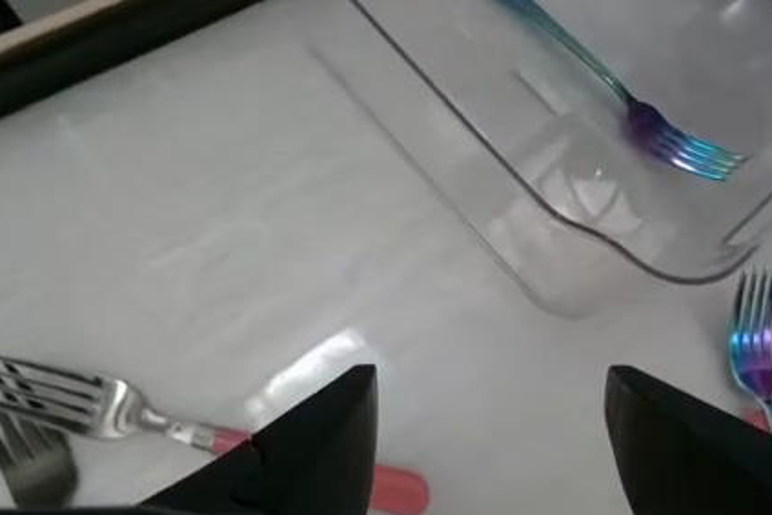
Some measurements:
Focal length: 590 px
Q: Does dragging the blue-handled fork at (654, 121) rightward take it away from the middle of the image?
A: Yes.
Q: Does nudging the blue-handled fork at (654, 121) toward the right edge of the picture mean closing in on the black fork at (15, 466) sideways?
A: No.
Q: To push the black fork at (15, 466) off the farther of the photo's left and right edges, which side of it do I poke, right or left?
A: Left.
